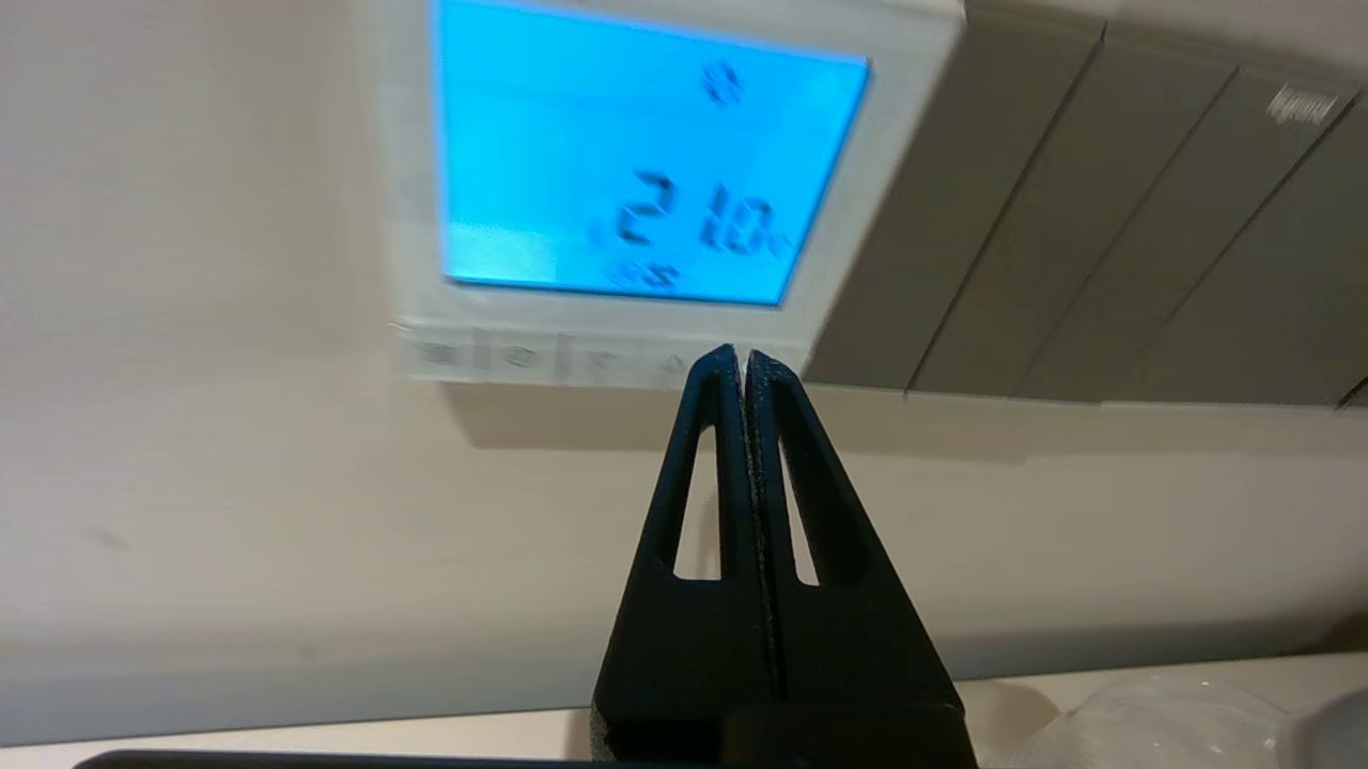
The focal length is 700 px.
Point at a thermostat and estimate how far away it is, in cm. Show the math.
Location: (643, 147)
Endpoints: (386, 193), (883, 193)
Apparent span = 883 − 386 = 497 px
Physical span ≈ 8.6 cm
Distance = focal length × physical span ÷ apparent span = 700 × 8.6 ÷ 497 = 12.1 cm
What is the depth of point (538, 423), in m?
0.185
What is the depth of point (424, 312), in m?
0.132
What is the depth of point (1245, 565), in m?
0.318
